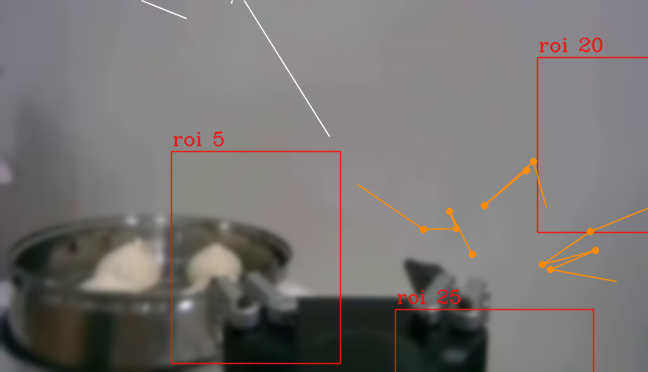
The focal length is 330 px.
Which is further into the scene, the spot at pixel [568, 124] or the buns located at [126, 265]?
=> the spot at pixel [568, 124]
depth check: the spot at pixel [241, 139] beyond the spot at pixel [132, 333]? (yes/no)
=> yes
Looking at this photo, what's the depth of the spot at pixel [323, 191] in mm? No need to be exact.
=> 591 millimeters
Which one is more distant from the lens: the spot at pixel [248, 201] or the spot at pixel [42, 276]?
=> the spot at pixel [248, 201]
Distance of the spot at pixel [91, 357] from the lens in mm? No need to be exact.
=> 284 millimeters
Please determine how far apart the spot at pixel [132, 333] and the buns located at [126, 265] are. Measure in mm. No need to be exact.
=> 163 millimeters
